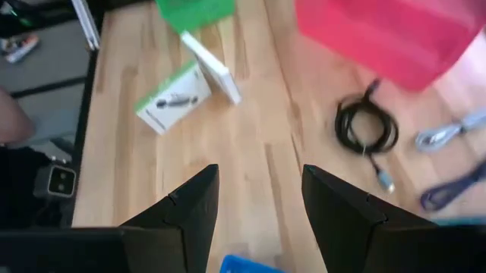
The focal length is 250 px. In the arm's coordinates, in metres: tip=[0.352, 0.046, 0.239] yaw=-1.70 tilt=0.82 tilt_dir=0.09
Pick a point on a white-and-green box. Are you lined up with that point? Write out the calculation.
White-and-green box: pixel (180, 94)
Where the gripper would land if it went straight down: (292, 225)
Gap right in the picture ≈ -0.152 m
Gap up in the picture ≈ 0.188 m
Picture right, in the arm's axes = (cos(yaw), sin(yaw)) = (cos(-1.70), sin(-1.70)) = (-0.129, -0.992)
Picture up, in the arm's axes = (-sin(yaw), cos(yaw)) = (0.992, -0.129)
Move = gap right × picture right + gap up × picture up = -0.152 × (-0.129, -0.992) + 0.188 × (0.992, -0.129) = (0.206, 0.127) m
Target = tip + move = (0.352, 0.046) + (0.206, 0.127) = (0.558, 0.173) m
Distance to move = √(0.206² + 0.127²) = 0.242 m
Lined up (within 0.02 m)? 0.242 ≥ 0.02, so no
